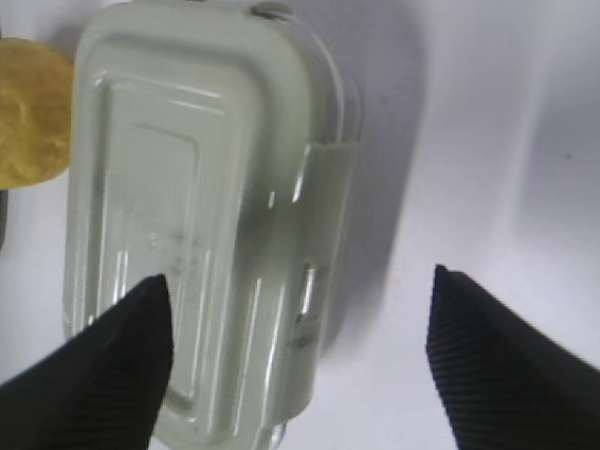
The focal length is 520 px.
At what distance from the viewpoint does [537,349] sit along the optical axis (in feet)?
0.280

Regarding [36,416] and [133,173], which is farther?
[133,173]

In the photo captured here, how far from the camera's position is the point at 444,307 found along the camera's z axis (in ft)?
0.363

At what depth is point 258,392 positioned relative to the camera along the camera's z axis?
0.528 feet

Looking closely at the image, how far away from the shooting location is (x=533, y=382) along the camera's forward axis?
0.076 meters

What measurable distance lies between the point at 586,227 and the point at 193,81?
4.85 inches

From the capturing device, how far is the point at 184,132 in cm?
15.5

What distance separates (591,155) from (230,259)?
0.358 feet

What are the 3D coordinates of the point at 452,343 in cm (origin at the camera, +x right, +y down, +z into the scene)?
(3.1, 2.4, 10.7)

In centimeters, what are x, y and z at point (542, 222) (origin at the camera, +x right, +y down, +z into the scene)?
(7.5, -0.1, 16.0)

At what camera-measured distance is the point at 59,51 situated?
25.9cm

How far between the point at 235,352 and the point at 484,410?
8.5 cm

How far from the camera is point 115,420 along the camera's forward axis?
0.296ft

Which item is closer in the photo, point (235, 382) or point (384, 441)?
point (235, 382)

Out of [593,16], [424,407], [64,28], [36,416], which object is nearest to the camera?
[36,416]

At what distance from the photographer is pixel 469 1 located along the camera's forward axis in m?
0.162

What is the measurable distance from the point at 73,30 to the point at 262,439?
0.228 meters

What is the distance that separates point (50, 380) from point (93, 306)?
126mm

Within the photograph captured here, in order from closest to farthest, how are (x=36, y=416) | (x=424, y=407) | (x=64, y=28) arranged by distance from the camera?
(x=36, y=416), (x=424, y=407), (x=64, y=28)

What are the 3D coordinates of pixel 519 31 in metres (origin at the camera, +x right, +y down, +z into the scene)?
(0.066, -0.059, 0.155)

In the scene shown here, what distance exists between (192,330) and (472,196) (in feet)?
0.331

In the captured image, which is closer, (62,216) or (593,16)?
(593,16)

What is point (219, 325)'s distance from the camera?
0.159 meters
